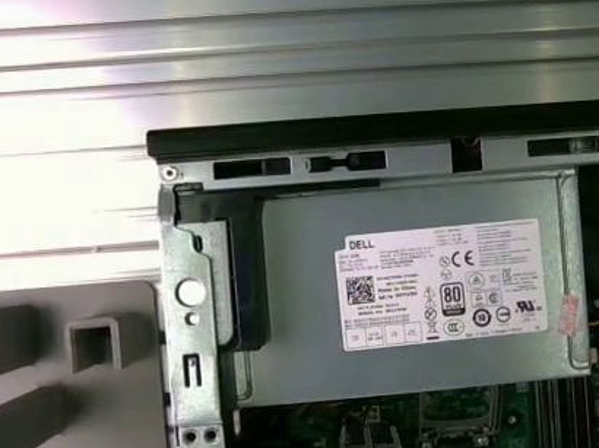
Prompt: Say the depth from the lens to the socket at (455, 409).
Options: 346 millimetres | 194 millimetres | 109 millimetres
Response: 346 millimetres

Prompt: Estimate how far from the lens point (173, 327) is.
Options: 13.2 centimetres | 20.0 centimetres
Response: 20.0 centimetres

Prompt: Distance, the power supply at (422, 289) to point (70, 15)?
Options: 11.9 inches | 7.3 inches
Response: 11.9 inches

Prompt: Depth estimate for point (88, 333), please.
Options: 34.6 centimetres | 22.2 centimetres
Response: 34.6 centimetres

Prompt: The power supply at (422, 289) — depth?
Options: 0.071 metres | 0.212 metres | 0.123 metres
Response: 0.212 metres

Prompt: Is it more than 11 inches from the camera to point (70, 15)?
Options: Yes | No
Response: Yes

